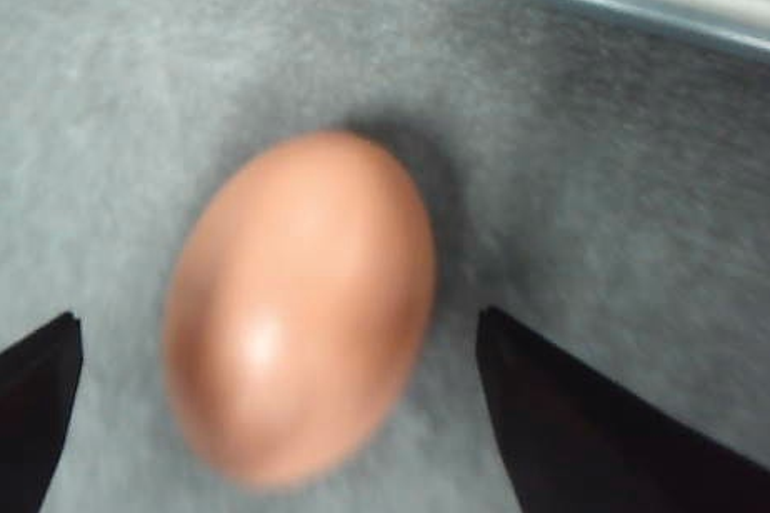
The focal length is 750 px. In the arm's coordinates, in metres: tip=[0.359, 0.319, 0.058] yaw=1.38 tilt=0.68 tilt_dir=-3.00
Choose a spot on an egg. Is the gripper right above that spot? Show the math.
Egg: at (302, 307)
Where the gripper would land: (282, 334)
Gap right in the picture: about 0.004 m
Gap up in the picture: about 0.004 m
Picture right, in the arm's axes = (cos(yaw), sin(yaw)) = (cos(1.38), sin(1.38)) = (0.190, 0.982)
Picture up, in the arm's axes = (-sin(yaw), cos(yaw)) = (-0.982, 0.190)
Move = gap right * picture right + gap up * picture up = 0.004 * (0.190, 0.982) + 0.004 * (-0.982, 0.190) = (-0.003, 0.005) m
New position = tip + move = (0.359, 0.319) + (-0.003, 0.005) = (0.356, 0.324) m
Length of the move = sqrt((-0.003)^2 + 0.005^2) = 0.006 m
Lined up (within 0.02 m)? 0.006 < 0.02, so yes
